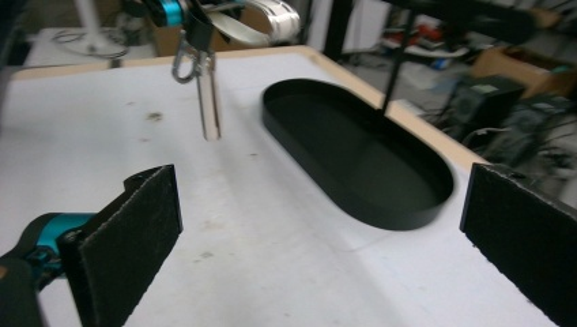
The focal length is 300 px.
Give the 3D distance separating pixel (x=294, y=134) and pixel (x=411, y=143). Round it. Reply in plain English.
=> Just about 16 centimeters.
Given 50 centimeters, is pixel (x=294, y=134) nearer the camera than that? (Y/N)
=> Y
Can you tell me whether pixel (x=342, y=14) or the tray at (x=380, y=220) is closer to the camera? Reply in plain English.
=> Looks like the tray at (x=380, y=220).
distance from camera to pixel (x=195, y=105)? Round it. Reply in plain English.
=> Roughly 44 centimeters.
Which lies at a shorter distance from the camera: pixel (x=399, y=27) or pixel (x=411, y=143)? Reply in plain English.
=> pixel (x=411, y=143)
